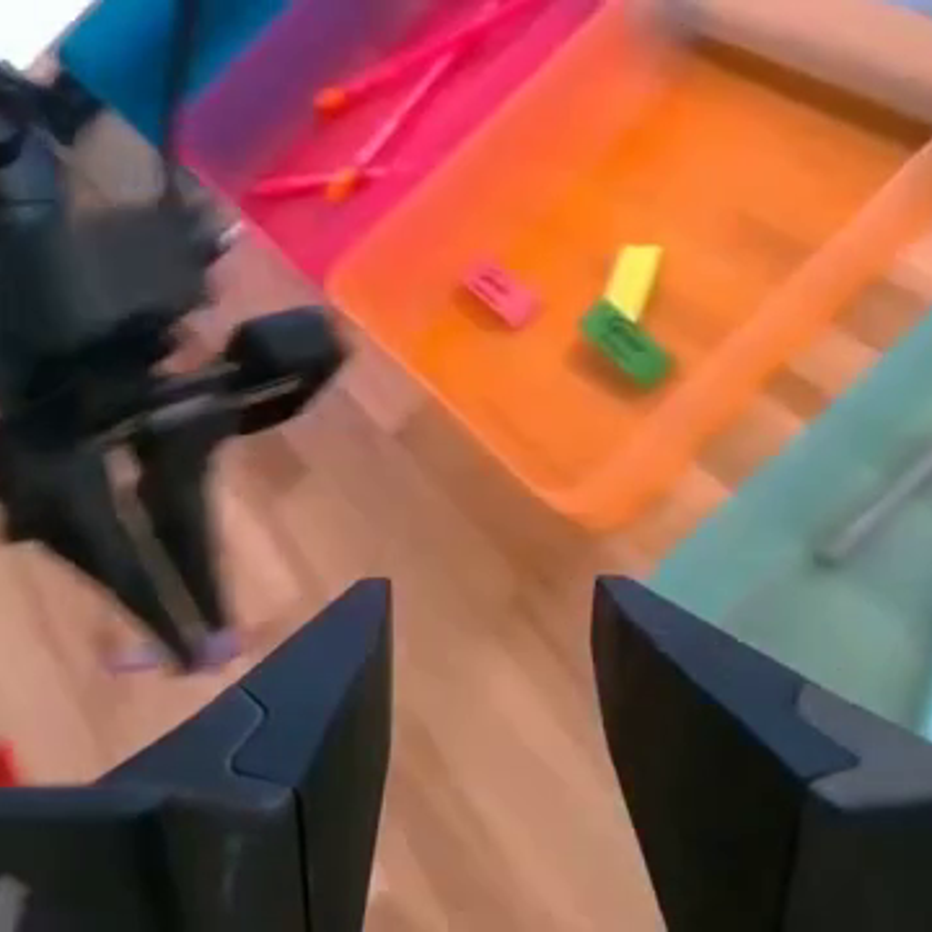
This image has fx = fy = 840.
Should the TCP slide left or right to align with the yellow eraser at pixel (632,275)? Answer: right
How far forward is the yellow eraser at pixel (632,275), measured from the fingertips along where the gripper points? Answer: ~33.2 cm
